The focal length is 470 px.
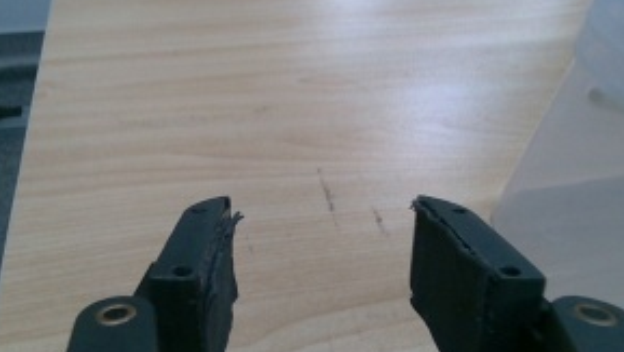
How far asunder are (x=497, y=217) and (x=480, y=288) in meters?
0.167

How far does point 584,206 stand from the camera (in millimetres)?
183

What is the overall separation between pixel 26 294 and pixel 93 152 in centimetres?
8.7

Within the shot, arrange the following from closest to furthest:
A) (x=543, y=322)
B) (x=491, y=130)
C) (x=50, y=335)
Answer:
(x=543, y=322) → (x=50, y=335) → (x=491, y=130)

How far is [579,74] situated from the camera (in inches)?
6.99

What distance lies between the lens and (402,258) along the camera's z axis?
214 mm

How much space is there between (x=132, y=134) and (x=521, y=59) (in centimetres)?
27.2

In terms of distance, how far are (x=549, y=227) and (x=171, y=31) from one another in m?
0.268

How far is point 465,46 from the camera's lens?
356 millimetres

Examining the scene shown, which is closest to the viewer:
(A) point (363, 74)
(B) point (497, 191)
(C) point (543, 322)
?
(C) point (543, 322)

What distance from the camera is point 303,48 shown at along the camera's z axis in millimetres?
334

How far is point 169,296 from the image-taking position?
0.070 metres

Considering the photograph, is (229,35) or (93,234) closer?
(93,234)

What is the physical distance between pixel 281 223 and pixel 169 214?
2.10 inches

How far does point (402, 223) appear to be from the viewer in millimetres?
229

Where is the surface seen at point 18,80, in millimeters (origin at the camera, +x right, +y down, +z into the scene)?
(-803, -261, 1235)

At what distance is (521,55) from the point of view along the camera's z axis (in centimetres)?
35.5

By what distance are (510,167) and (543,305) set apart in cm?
20.6

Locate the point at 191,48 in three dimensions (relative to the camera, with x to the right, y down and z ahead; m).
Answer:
(-0.083, -0.087, 0.320)

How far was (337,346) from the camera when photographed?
18.0 centimetres

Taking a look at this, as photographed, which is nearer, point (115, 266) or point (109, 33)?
point (115, 266)

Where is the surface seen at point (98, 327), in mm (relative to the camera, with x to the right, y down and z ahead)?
(-29, 21, 61)
